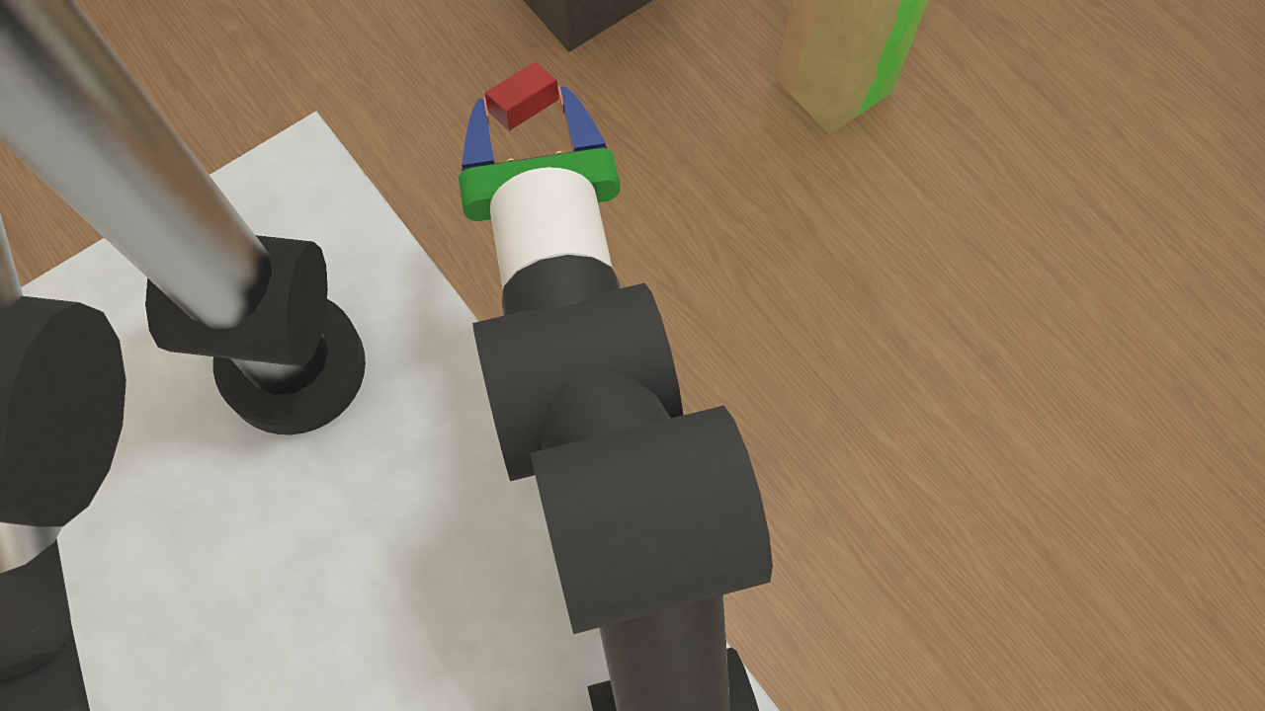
the spot at pixel (584,421) vs the block located at (522,96) closest: The spot at pixel (584,421).
real distance the block located at (522,96) to the spot at pixel (52,569): 0.45 m.
estimated depth of the spot at pixel (52,569): 0.53 m.
the spot at pixel (410,46) z-depth: 2.12 m.
